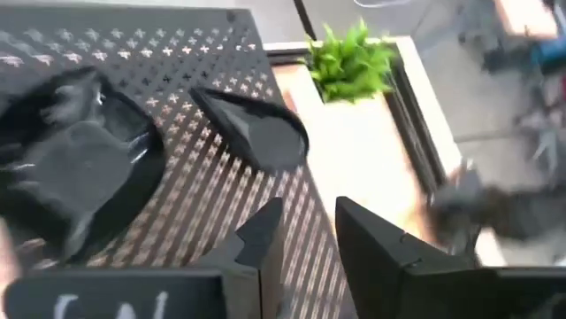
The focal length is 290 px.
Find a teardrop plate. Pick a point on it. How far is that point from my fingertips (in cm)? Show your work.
Where the fingertips would meet: at (311, 212), depth ≈ 11.0 cm
Teardrop plate: at (257, 128), depth ≈ 21.5 cm
Forward = object depth - fingertip depth = 21.5 - 11.0 = 10.5 cm
Right of the fingertips ≈ -3.1 cm
Down from the fingertips ≈ -4.4 cm
Straight-line distance = √(forward² + right² + down²) = √(10.5² + (-3.1)² + (-4.4)²) = 11.8 cm
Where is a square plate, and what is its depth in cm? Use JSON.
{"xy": [75, 168], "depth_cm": 16.0}
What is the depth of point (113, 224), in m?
0.157
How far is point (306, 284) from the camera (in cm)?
23.9
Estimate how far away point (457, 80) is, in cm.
255.3
